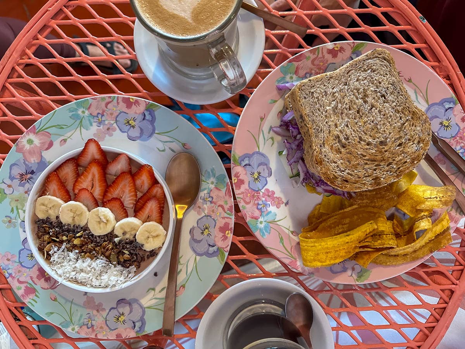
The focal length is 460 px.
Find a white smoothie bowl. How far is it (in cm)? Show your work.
Location: (144, 265)
Edge pixels: (26, 213), (171, 233)
Size in the image = sqrt((171 - 26)**2 + (233 - 213)**2) = 146 px
Real size ~ 15.7 cm
Depth = focal length * real size / size in the image = 460 * 15.7 / 146 = 49.5 cm
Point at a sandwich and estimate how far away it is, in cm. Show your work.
Location: (354, 126)
Edge pixels: (286, 151), (415, 105)
Size in the image = sqrt((415 - 286)**2 + (151 - 105)**2) = 137 px
Real size ~ 14.5 cm
Depth = focal length * real size / size in the image = 460 * 14.5 / 137 = 48.7 cm
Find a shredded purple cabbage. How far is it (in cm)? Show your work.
Location: (298, 155)
Edge pixels: (278, 85), (327, 193)
Size in the image = sqrt((327 - 278)**2 + (193 - 85)**2) = 119 px
Real size ~ 13.2 cm
Depth = focal length * real size / size in the image = 460 * 13.2 / 119 = 51.0 cm
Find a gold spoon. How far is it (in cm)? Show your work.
Location: (183, 200)
Edge pixels: (166, 335), (186, 152)
Size in the image = sqrt((186 - 166)**2 + (335 - 152)**2) = 184 px
Real size ~ 20.2 cm
Depth = focal length * real size / size in the image = 460 * 20.2 / 184 = 50.5 cm
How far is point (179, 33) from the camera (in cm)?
45.8
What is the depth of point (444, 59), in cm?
51.7
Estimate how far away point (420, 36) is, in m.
0.525
